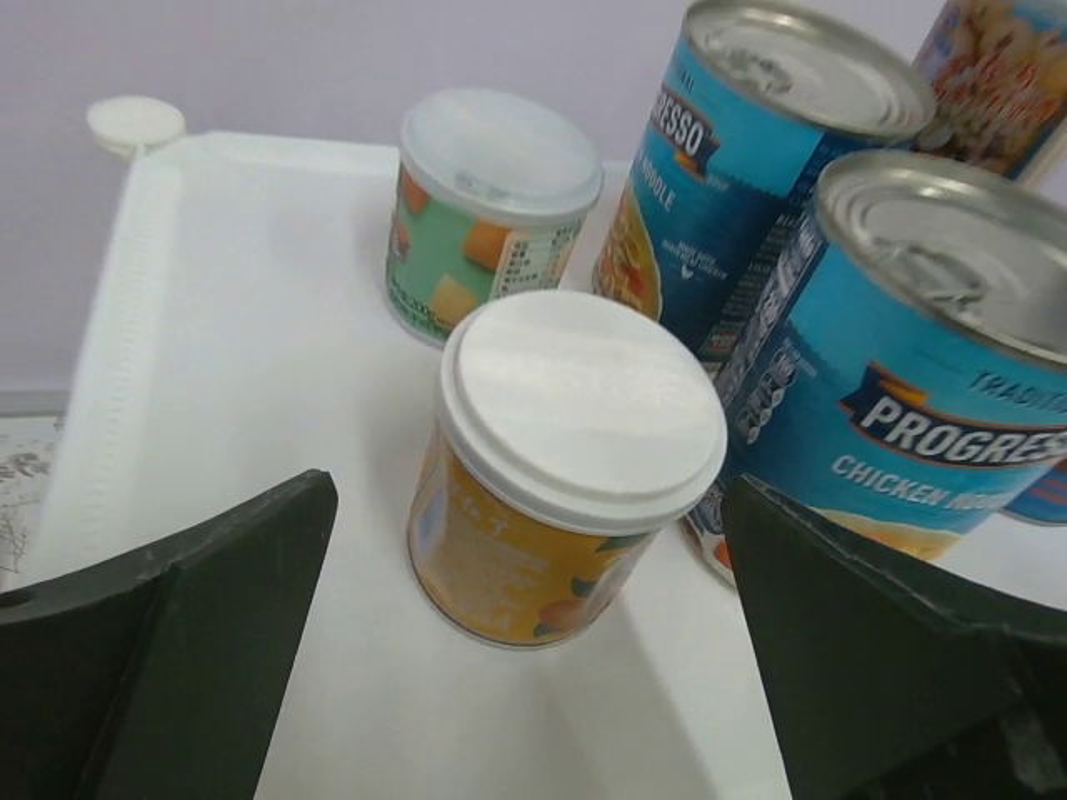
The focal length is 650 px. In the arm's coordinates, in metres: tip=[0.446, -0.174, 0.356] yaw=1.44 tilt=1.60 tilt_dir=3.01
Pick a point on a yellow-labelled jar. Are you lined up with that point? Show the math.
Yellow-labelled jar: at (579, 437)
Where the gripper would land if lowered vertically: (521, 489)
Gap right in the picture ~ 0.007 m
Gap up in the picture ~ -0.003 m
Picture right, in the arm's axes = (cos(yaw), sin(yaw)) = (cos(1.44), sin(1.44)) = (0.130, 0.991)
Picture up, in the arm's axes = (-sin(yaw), cos(yaw)) = (-0.991, 0.130)
Move = gap right * picture right + gap up * picture up = 0.007 * (0.130, 0.991) + (-0.003) * (-0.991, 0.130) = (0.004, 0.007) m
Target = tip + move = (0.446, -0.174) + (0.004, 0.007) = (0.450, -0.167) m
Distance to move = sqrt(0.004**2 + 0.007**2) = 0.008 m
Lined up (within 0.02 m)? 0.008 < 0.02, so yes
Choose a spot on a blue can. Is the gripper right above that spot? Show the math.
Blue can: at (776, 90)
Where the gripper would land if lowered vertically: (521, 489)
Gap right in the picture ~ 0.067 m
Gap up in the picture ~ 0.118 m
Picture right, in the arm's axes = (cos(yaw), sin(yaw)) = (cos(1.44), sin(1.44)) = (0.130, 0.991)
Picture up, in the arm's axes = (-sin(yaw), cos(yaw)) = (-0.991, 0.130)
Move = gap right * picture right + gap up * picture up = 0.067 * (0.130, 0.991) + 0.118 * (-0.991, 0.130) = (-0.108, 0.082) m
Target = tip + move = (0.446, -0.174) + (-0.108, 0.082) = (0.338, -0.092) m
Distance to move = sqrt((-0.108)**2 + 0.082**2) = 0.136 m
Lined up (within 0.02 m)? 0.136 >= 0.02, so no
